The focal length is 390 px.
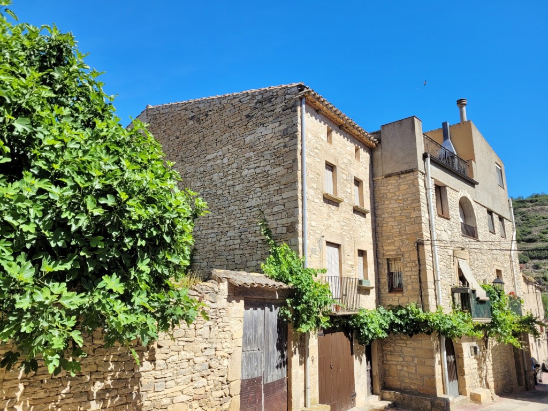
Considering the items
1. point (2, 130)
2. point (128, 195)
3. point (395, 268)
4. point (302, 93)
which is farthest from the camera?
point (395, 268)

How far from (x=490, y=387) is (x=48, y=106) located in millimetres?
17330

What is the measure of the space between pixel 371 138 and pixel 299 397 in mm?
8921

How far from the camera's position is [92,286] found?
4816 mm

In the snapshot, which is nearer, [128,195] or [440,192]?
[128,195]

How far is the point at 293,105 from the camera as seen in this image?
36.3 feet

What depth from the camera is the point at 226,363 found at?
7.76 metres

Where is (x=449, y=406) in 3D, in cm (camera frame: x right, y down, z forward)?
(522, 598, 1150)

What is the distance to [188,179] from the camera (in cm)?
1316

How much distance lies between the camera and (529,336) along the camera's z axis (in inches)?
792

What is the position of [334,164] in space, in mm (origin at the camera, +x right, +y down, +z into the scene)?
(1883, -1280, 12078)

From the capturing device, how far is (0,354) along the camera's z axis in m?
4.73

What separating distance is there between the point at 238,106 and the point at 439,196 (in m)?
8.37

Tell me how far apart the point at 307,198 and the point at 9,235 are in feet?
24.9

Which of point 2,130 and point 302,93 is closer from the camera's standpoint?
point 2,130

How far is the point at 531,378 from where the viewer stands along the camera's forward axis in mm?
18875

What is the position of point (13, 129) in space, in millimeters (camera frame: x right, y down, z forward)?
(-2936, -860, 4355)

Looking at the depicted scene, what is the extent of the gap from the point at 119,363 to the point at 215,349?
6.69 ft

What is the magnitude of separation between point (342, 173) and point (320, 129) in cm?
164

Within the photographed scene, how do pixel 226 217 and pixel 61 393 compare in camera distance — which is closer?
pixel 61 393

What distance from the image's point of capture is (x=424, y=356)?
40.0 ft

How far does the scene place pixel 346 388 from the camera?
11109 millimetres

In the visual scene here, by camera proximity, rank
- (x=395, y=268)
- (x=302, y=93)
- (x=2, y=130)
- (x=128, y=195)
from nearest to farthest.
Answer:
(x=2, y=130) → (x=128, y=195) → (x=302, y=93) → (x=395, y=268)
